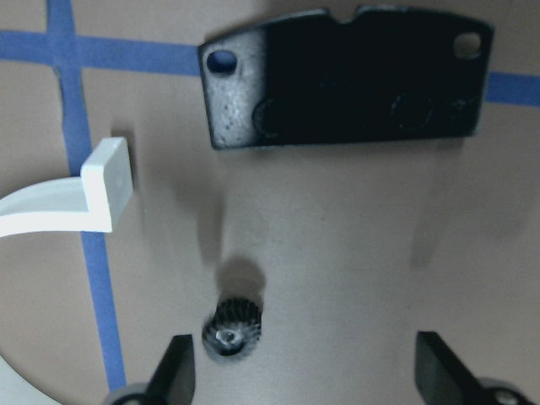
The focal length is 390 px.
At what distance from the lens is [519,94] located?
0.132 metres

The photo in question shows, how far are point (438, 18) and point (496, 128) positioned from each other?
0.048 m

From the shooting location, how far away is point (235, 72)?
0.123m

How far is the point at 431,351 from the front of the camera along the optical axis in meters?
0.132

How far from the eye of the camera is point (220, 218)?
15.9 centimetres

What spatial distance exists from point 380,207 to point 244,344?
8.7 centimetres

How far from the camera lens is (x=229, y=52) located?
4.78 inches

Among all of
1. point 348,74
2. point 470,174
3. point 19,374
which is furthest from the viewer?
point 19,374

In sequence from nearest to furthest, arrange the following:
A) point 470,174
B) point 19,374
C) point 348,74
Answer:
point 348,74, point 470,174, point 19,374

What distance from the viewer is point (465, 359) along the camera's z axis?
0.191 metres

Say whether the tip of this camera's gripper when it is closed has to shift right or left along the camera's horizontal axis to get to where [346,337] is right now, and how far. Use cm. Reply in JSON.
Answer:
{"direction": "right", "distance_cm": 2.3}

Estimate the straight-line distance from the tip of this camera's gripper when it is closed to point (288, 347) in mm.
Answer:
34

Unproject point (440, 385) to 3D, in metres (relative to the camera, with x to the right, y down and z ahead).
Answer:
(0.054, 0.059, 0.125)

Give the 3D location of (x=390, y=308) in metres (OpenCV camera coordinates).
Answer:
(0.053, 0.049, 0.178)

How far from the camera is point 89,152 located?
0.483ft

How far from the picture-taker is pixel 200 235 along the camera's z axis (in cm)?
16.3

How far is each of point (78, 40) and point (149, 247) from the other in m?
0.083

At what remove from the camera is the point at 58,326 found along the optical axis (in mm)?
190

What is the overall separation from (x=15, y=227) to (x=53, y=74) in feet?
0.178

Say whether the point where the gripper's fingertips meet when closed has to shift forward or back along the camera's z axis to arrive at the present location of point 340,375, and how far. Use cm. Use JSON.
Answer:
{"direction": "forward", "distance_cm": 3.9}

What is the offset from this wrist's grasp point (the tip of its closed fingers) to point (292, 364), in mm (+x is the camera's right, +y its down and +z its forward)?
(-2, 24, 37)

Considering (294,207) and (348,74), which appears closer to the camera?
(348,74)

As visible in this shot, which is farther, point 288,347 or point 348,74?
point 288,347

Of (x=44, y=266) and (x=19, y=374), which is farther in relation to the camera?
(x=19, y=374)

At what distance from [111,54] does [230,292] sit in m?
0.107

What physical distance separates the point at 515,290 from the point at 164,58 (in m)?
0.172

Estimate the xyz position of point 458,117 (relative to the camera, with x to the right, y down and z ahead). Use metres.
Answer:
(0.060, -0.027, 0.126)
